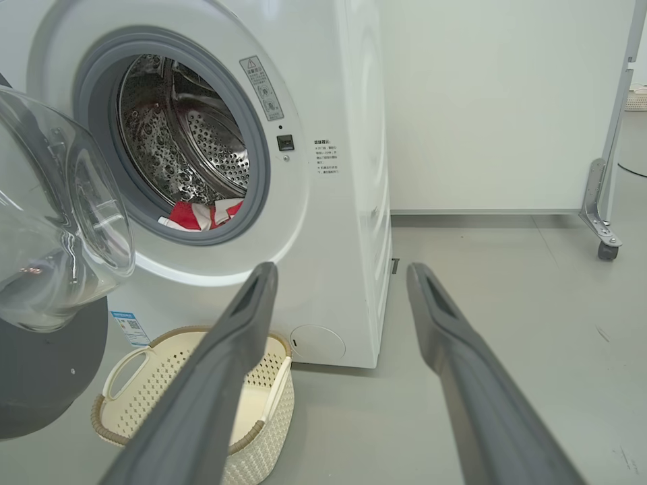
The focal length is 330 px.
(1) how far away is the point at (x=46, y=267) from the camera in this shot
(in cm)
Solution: Close to 32.9cm.
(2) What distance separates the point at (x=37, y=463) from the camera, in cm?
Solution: Estimated at 58.6cm.
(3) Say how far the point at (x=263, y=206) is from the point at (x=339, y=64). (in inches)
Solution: Somewhere around 9.1in.
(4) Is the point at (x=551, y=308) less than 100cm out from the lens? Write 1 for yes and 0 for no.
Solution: 1
